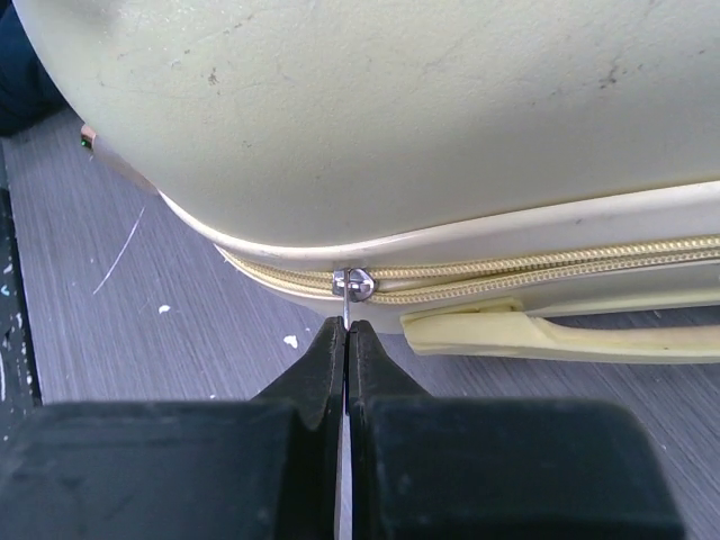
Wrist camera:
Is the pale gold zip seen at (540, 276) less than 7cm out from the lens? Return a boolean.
false
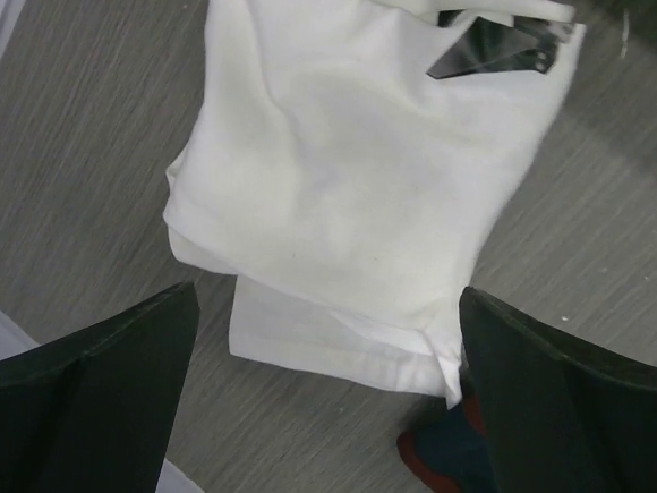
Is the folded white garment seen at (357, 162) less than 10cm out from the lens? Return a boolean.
false
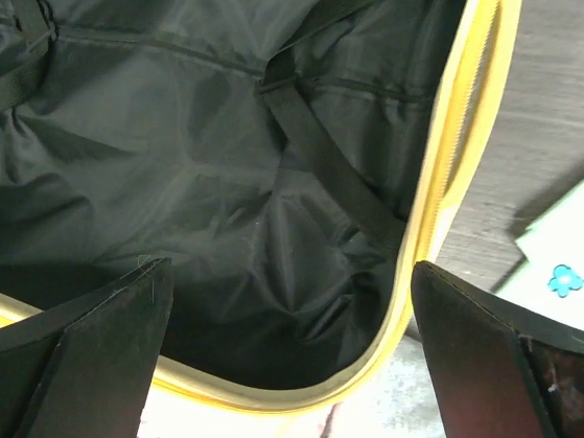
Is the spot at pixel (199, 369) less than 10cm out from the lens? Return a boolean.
false
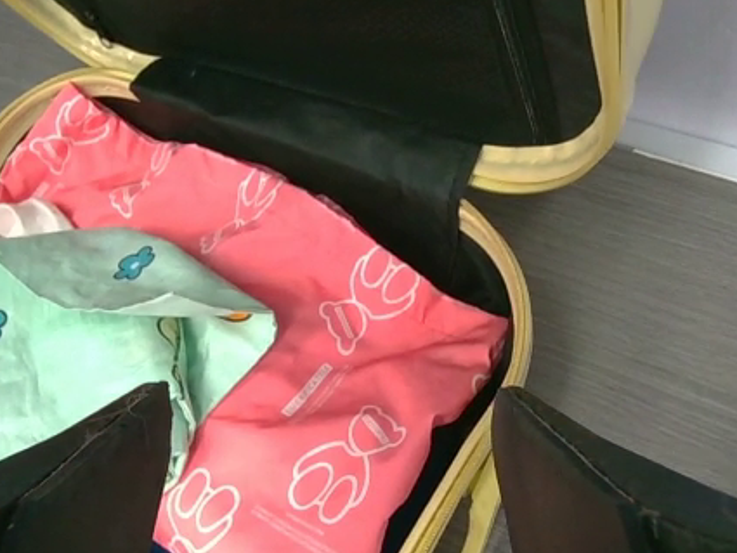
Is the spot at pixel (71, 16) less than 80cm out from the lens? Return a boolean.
true
